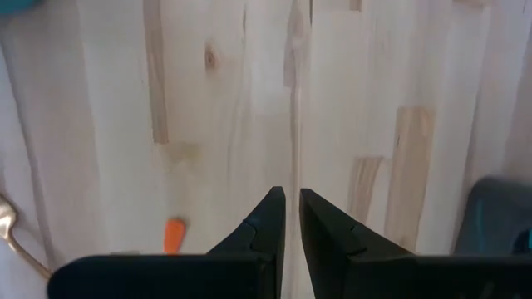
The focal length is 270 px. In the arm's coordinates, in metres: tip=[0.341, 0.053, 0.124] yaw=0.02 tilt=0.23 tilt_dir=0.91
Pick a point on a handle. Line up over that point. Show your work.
Handle: pixel (13, 244)
Where the gripper would land: (258, 149)
Offset right in the picture ≈ -0.202 m
Offset up in the picture ≈ -0.072 m
Picture right, in the arm's axes = (cos(yaw), sin(yaw)) = (cos(0.02), sin(0.02)) = (1.000, 0.020)
Picture up, in the arm's axes = (-sin(yaw), cos(yaw)) = (-0.020, 1.000)
Move = offset right · picture right + offset up · picture up = -0.202 · (1.000, 0.020) + (-0.072) · (-0.020, 1.000) = (-0.201, -0.076) m
New position = tip + move = (0.341, 0.053) + (-0.201, -0.076) = (0.140, -0.023) m
Distance to move = √((-0.201)² + (-0.076)²) = 0.215 m
Lined up before the move (within 0.02 m)? 0.215 ≥ 0.02, so no
